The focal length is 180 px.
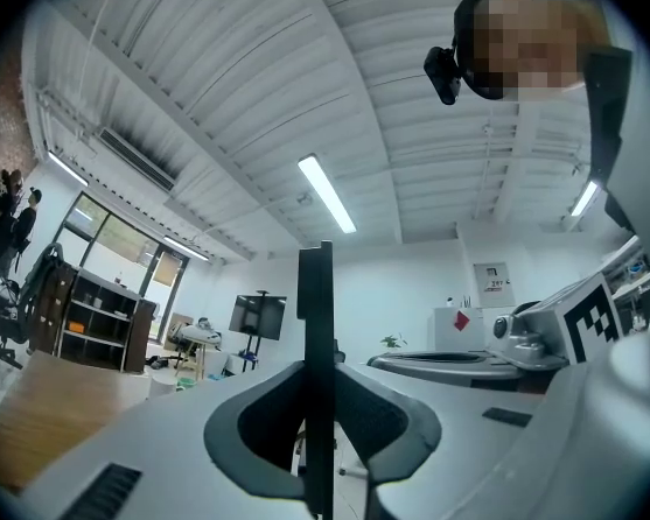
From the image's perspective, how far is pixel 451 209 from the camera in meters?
2.517

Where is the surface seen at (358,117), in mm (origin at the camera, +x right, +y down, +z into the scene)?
(380, -1613, 1659)

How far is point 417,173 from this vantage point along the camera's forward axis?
215.7 centimetres

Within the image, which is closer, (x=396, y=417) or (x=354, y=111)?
(x=396, y=417)

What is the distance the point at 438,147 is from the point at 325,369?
8.693ft

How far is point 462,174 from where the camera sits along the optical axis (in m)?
1.967

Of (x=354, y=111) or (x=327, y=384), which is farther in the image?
(x=354, y=111)

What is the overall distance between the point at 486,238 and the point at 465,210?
59.9 cm

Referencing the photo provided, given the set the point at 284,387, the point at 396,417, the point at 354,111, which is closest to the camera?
the point at 396,417

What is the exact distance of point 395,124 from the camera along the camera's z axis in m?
1.675

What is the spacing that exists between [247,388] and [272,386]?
13mm

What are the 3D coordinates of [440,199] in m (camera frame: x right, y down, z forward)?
(1.816, -0.961, 2.422)

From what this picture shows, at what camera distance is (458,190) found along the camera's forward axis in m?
2.201

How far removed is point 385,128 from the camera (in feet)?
5.731

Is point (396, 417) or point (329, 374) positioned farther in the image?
point (329, 374)

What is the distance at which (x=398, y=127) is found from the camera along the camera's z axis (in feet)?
5.595

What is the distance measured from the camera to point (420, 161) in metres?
1.996

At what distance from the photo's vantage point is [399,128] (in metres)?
1.712

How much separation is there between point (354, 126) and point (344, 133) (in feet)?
0.461

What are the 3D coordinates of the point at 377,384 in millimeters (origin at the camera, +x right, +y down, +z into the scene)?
(27, 63, 76)

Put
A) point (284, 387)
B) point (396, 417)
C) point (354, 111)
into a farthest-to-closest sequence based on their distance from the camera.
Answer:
point (354, 111), point (284, 387), point (396, 417)

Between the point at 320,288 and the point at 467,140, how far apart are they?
2.716 meters

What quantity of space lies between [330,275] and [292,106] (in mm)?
2316
